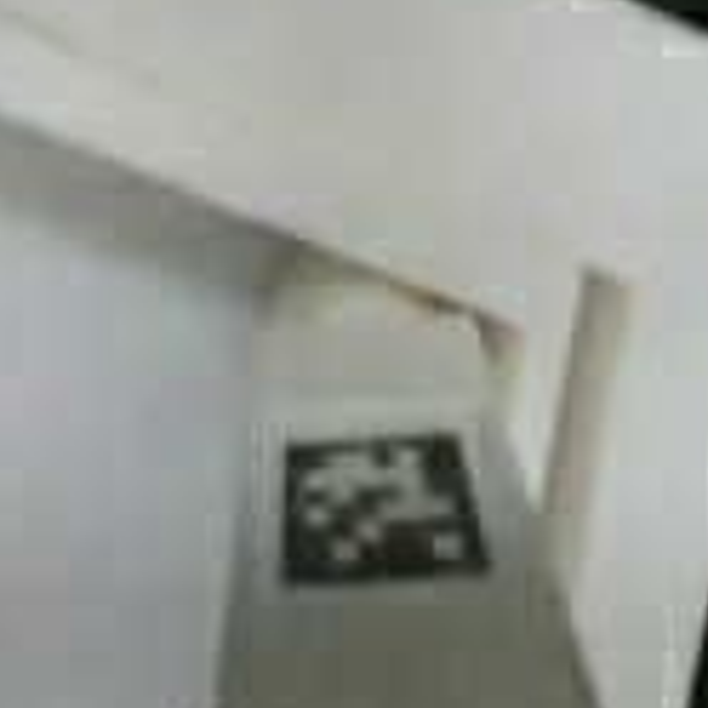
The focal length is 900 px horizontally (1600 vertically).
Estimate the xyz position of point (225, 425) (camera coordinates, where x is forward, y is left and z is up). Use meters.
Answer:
(0.155, 0.022, -0.007)

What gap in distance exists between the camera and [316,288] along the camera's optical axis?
0.113m

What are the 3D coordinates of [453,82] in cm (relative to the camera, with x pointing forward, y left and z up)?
(12.2, -1.3, 2.1)

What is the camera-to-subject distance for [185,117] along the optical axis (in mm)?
120

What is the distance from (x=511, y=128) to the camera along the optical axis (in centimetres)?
12.3

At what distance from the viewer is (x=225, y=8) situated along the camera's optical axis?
118mm

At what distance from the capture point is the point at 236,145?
12.1cm

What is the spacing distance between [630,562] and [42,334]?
9.7 cm

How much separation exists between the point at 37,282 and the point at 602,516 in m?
0.093

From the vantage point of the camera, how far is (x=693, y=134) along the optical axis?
12.5 centimetres

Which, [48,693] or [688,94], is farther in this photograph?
[48,693]

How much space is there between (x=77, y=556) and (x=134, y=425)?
17 millimetres

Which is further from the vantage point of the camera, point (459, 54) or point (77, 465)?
point (77, 465)

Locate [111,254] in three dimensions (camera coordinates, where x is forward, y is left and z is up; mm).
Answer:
(149, 40, 9)

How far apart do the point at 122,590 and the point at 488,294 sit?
74 mm

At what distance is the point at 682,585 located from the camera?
13.6cm

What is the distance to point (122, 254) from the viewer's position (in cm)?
14.9

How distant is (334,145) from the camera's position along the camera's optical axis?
0.122 metres

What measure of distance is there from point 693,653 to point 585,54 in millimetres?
55

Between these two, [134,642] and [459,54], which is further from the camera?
[134,642]
